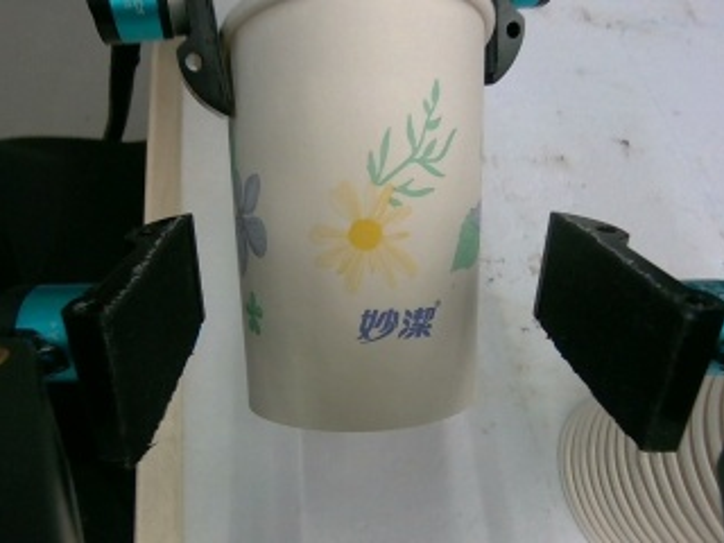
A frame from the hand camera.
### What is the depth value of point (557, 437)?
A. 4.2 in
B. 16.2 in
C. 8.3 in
C.

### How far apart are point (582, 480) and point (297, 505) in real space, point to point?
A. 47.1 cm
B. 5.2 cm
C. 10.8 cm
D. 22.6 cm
C.

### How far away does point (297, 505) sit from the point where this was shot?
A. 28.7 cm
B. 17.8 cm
B.

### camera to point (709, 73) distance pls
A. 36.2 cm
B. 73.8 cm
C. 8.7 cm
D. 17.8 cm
A.

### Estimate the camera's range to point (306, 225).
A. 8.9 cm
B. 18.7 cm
A.

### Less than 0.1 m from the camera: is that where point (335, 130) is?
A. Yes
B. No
A.

